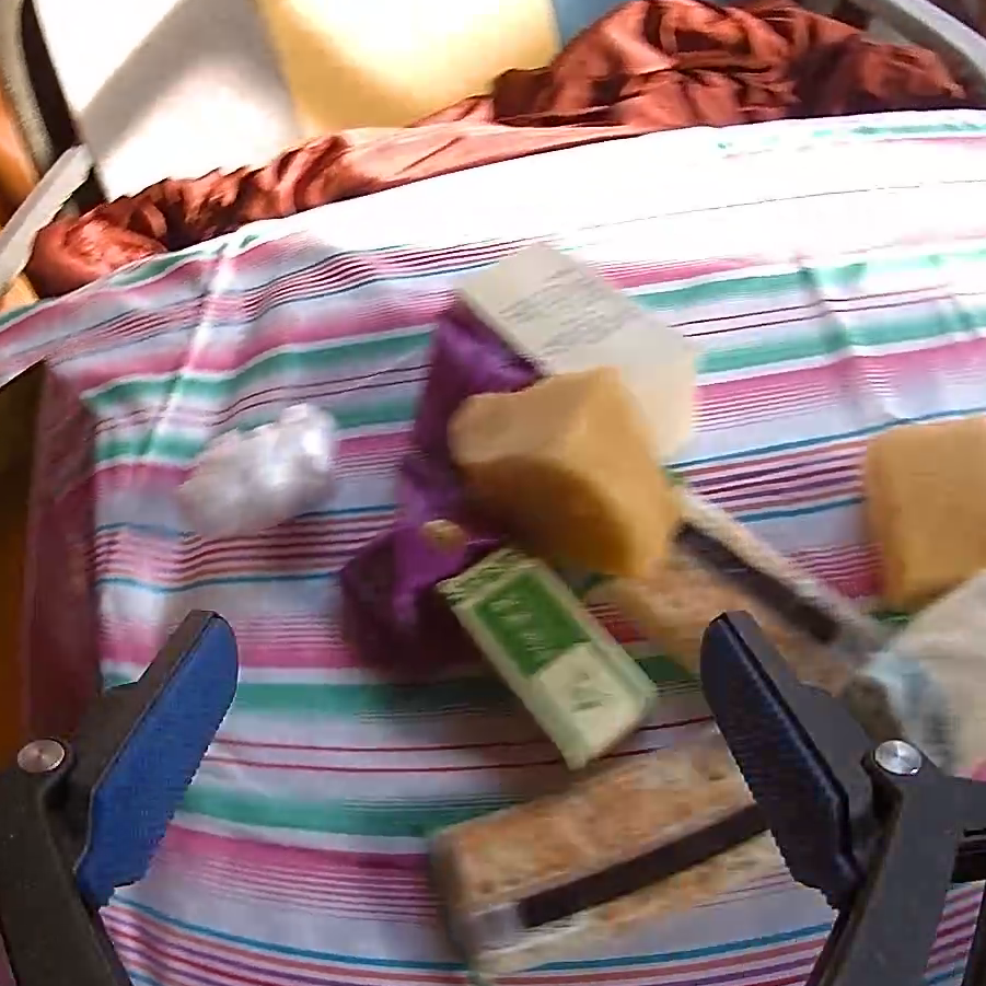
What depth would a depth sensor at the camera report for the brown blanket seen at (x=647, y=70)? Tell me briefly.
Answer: 491mm from the camera.
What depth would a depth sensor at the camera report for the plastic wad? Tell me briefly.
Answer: 260mm from the camera.
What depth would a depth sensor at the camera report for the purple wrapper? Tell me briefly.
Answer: 224mm from the camera.
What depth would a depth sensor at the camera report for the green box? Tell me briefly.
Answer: 194mm from the camera.
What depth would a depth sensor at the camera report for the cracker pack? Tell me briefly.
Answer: 159mm from the camera.
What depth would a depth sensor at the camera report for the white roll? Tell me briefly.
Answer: 134mm from the camera.
